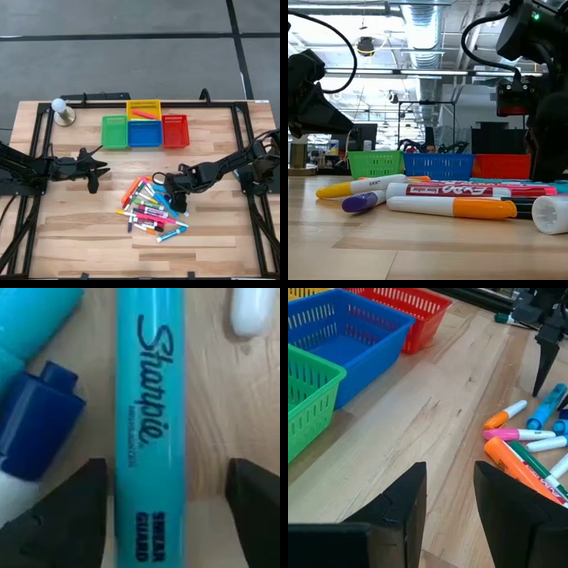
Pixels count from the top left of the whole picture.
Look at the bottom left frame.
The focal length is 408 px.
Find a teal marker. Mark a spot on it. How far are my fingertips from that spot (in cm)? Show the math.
Where the fingertips would meet: at (170, 472), depth: about 10.9 cm
Teal marker: at (148, 390), depth: about 8.8 cm
Ahead = object depth - fingertip depth = 8.8 - 10.9 = -2.1 cm
Right of the fingertips: about -0.7 cm
Down from the fingertips: about -2.1 cm
Distance = sqrt(ahead^2 + right^2 + down^2) = sqrt((-2.1)^2 + (-0.7)^2 + (-2.1)^2) = 3.1 cm
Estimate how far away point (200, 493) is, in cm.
10.3
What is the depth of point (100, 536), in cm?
9.1
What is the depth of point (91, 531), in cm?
8.3
